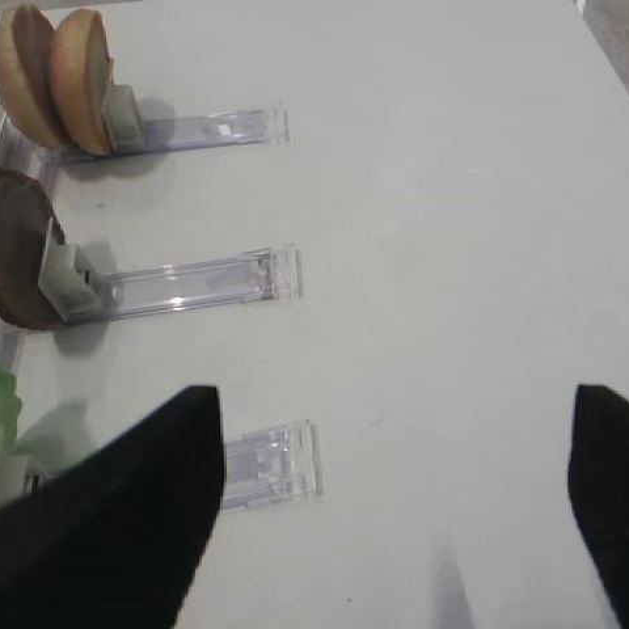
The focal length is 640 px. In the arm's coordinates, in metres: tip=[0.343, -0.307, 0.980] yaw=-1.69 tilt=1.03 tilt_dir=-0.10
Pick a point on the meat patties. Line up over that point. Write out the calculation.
Meat patties: at (13, 262)
Where the gripper would land: below the picture
Gap right in the picture ~ -0.198 m
Gap up in the picture ~ 0.159 m
Picture right, in the arm's axes = (cos(yaw), sin(yaw)) = (cos(-1.69), sin(-1.69)) = (-0.119, -0.993)
Picture up, in the arm's axes = (-sin(yaw), cos(yaw)) = (0.993, -0.119)
Move = gap right * picture right + gap up * picture up = -0.198 * (-0.119, -0.993) + 0.159 * (0.993, -0.119) = (0.181, 0.178) m
Target = tip + move = (0.343, -0.307) + (0.181, 0.178) = (0.524, -0.129) m
Length of the move = sqrt(0.181**2 + 0.178**2) = 0.254 m
Lined up already (within 0.02 m)? 0.254 >= 0.02, so no
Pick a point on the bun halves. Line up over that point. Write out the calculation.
Bun halves: at (57, 76)
Where the gripper would land: below the picture
Gap right in the picture ~ -0.217 m
Gap up in the picture ~ 0.302 m
Picture right, in the arm's axes = (cos(yaw), sin(yaw)) = (cos(-1.69), sin(-1.69)) = (-0.119, -0.993)
Picture up, in the arm's axes = (-sin(yaw), cos(yaw)) = (0.993, -0.119)
Move = gap right * picture right + gap up * picture up = -0.217 * (-0.119, -0.993) + 0.302 * (0.993, -0.119) = (0.326, 0.180) m
Target = tip + move = (0.343, -0.307) + (0.326, 0.180) = (0.669, -0.127) m
Length of the move = sqrt(0.326**2 + 0.180**2) = 0.372 m
Lined up already (within 0.02 m)? 0.372 >= 0.02, so no
